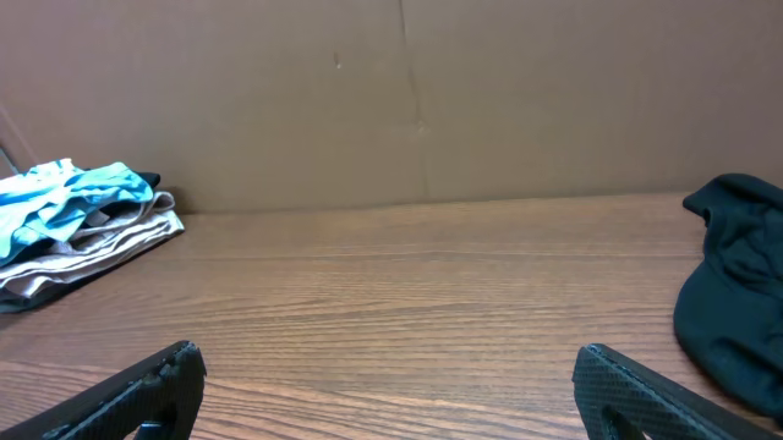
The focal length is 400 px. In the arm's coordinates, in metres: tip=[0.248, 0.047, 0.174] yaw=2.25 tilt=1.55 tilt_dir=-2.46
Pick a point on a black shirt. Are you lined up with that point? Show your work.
Black shirt: at (737, 320)
Where the gripper would land if it went straight down: below the image
Offset right in the image ≈ 0.246 m
Offset up in the image ≈ 0.173 m
Image right, in the arm's axes = (cos(yaw), sin(yaw)) = (cos(2.25), sin(2.25)) = (-0.628, 0.778)
Image up, in the arm's axes = (-sin(yaw), cos(yaw)) = (-0.778, -0.628)
Move = offset right × image right + offset up × image up = 0.246 × (-0.628, 0.778) + 0.173 × (-0.778, -0.628) = (-0.289, 0.083) m
Goal = tip + move = (0.248, 0.047) + (-0.289, 0.083) = (-0.041, 0.130) m
Length of the move = √((-0.289)² + 0.083²) = 0.301 m
Lined up (within 0.02 m)? 0.301 ≥ 0.02, so no
